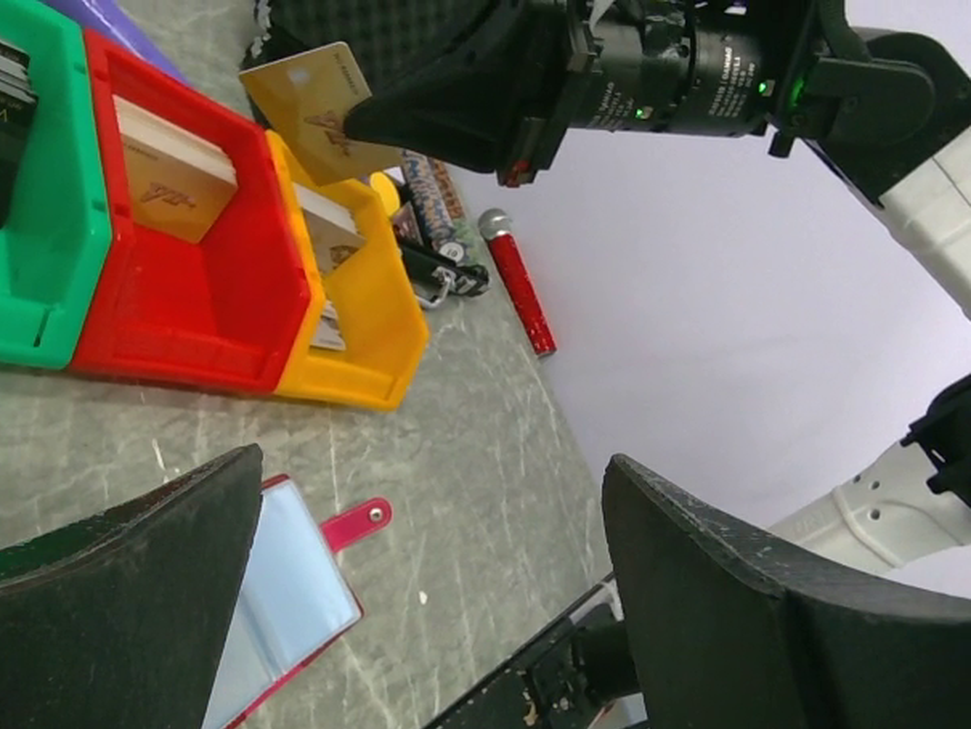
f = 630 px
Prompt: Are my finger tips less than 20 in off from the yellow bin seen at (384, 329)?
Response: yes

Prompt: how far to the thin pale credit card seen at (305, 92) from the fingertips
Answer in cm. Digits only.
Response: 23.3

